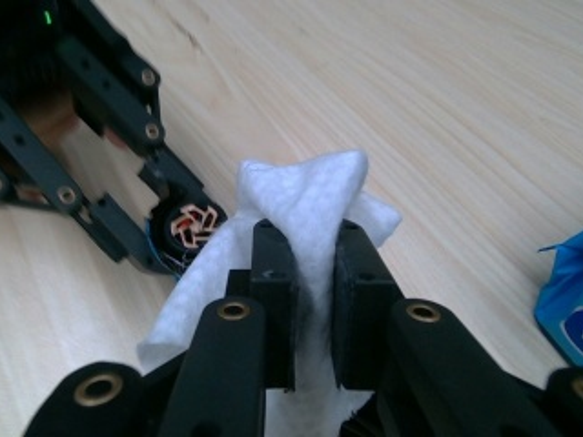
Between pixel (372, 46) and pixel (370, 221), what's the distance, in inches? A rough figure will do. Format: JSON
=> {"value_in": 10}
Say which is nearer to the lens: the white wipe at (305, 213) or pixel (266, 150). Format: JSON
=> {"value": "white wipe at (305, 213)"}
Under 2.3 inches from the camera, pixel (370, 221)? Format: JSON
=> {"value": false}
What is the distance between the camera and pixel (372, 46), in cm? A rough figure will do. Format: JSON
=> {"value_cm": 31}
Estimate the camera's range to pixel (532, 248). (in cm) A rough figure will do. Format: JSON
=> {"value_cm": 22}
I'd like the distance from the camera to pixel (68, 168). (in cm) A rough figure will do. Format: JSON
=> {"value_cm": 22}
